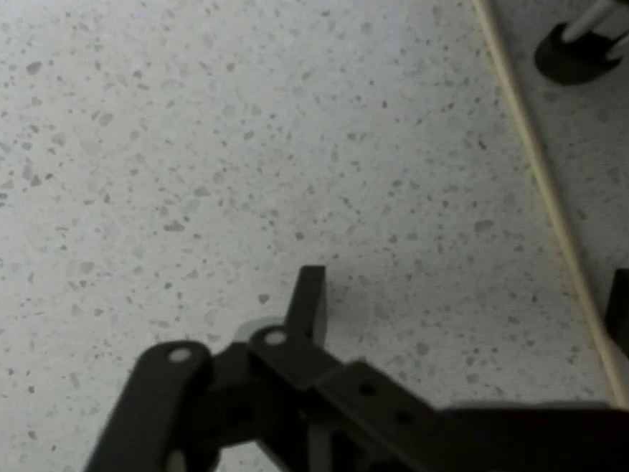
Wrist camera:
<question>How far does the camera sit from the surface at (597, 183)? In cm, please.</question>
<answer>~15.2 centimetres</answer>
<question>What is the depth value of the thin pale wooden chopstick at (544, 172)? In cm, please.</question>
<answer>~15.4 centimetres</answer>
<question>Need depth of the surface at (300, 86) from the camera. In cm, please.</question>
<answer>~16.1 centimetres</answer>
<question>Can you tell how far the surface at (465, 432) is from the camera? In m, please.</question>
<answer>~0.077 metres</answer>
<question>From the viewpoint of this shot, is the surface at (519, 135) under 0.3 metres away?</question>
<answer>yes</answer>
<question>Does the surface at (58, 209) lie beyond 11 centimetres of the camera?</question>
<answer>yes</answer>
